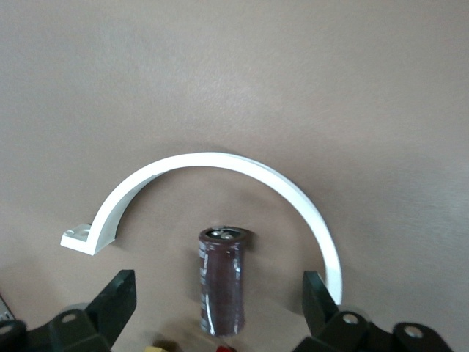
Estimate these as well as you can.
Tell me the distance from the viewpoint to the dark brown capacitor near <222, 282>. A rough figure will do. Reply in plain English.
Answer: The dark brown capacitor near <222, 282> is at a depth of 17 cm.
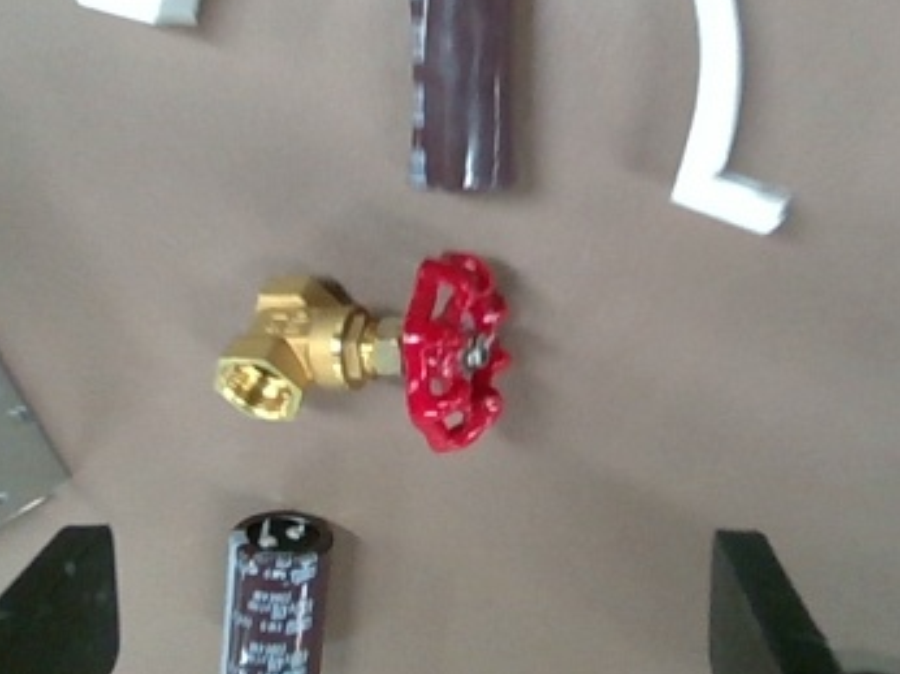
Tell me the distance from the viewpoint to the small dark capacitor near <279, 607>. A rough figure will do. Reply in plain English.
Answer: The small dark capacitor near <279, 607> is at a depth of 29 cm.
